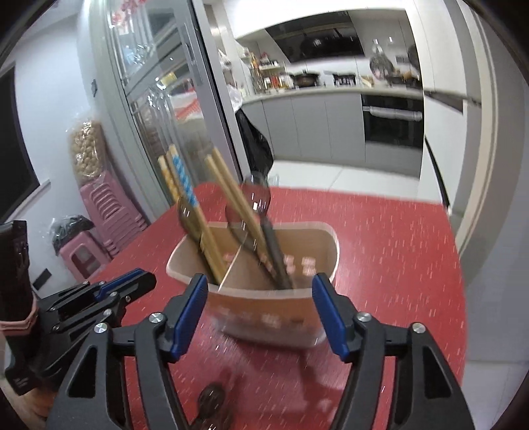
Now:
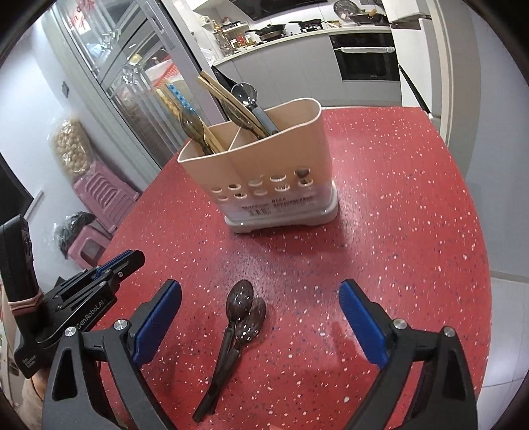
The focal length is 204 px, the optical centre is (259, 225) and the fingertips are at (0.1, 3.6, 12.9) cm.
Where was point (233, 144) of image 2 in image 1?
[233, 265]
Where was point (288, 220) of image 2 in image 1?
[272, 341]
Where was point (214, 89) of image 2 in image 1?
[220, 179]
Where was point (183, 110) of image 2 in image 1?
[183, 195]
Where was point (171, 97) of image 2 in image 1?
[173, 173]
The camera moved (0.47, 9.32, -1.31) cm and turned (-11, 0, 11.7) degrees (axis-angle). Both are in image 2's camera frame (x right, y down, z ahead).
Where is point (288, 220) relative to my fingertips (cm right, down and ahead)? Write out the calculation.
Match in image 1: (272, 341)
Lens distortion: too large to triangulate
Depth by eye: about 24.1 cm
Right of the camera = (x - centre x) * depth / focal length = (288 - 259) * 24.1 / 204 = 3.4 cm
Down from the camera = (y - centre y) * depth / focal length = (220 - 225) * 24.1 / 204 = -0.6 cm
Offset = (right, down, depth) - fingertips = (3.4, -0.6, 24.1) - (0.1, 3.6, 12.9) = (3.3, -4.2, 11.2) cm
Is that point where the fingertips would close? no
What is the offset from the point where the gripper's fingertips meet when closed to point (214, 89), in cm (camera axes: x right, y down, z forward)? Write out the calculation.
Match in image 1: (220, 179)
Lens distortion: too large to triangulate
Depth by eye: about 20.6 cm
Right of the camera: about -5.6 cm
Down from the camera: about -16.8 cm
Offset = (right, down, depth) - fingertips = (-5.6, -16.8, 20.6) - (0.1, 3.6, 12.9) = (-5.7, -20.4, 7.7) cm
Is that point where the fingertips would close? no
